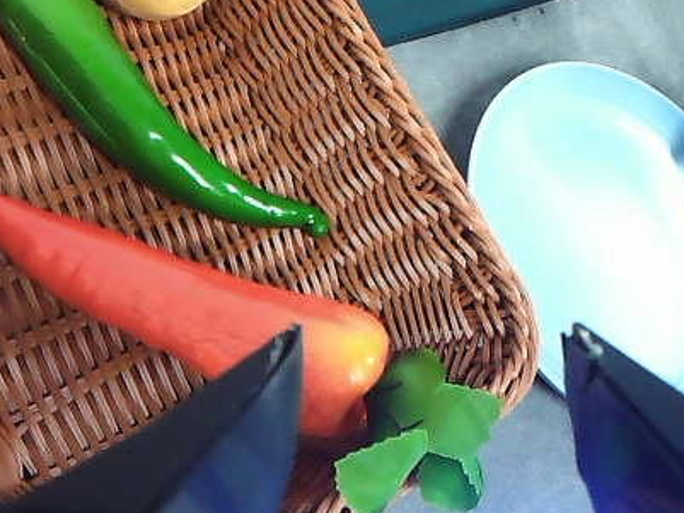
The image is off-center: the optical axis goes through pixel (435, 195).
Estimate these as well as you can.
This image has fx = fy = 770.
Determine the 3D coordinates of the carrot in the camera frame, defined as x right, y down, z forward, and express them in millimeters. (-76, 35, 240)
